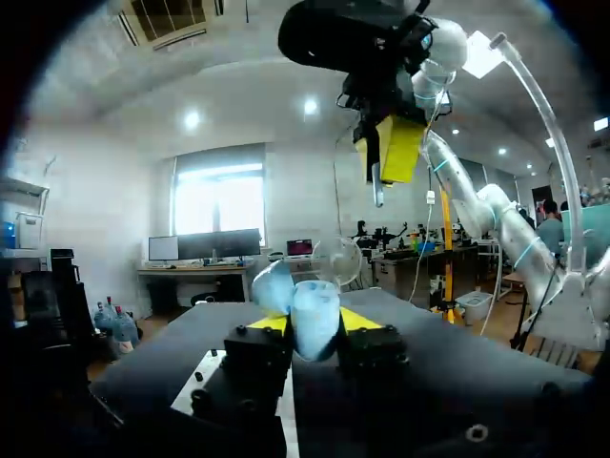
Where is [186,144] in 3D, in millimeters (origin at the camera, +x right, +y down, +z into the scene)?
(-1896, -1319, 2330)

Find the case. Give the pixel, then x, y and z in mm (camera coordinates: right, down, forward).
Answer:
(307, 299), at (-3, 34, 99)

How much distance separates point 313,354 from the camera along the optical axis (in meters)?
0.09

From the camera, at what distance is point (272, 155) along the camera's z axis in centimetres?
275.1

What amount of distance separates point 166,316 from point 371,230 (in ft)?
10.35

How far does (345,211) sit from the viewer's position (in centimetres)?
279.5

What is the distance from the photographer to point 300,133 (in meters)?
2.66

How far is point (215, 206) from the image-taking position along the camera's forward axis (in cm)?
267.7

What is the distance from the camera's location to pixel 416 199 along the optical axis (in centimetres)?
289.1

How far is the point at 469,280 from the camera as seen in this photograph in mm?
1618

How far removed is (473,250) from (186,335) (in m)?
2.37

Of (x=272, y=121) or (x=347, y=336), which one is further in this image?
(x=272, y=121)

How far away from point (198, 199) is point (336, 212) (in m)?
2.08

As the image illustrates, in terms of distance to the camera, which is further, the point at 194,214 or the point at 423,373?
the point at 194,214

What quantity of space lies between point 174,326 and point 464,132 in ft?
13.60

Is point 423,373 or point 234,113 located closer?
point 423,373

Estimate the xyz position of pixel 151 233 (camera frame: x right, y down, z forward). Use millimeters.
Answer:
(-2430, -1, 2270)

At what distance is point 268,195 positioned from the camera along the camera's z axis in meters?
2.71
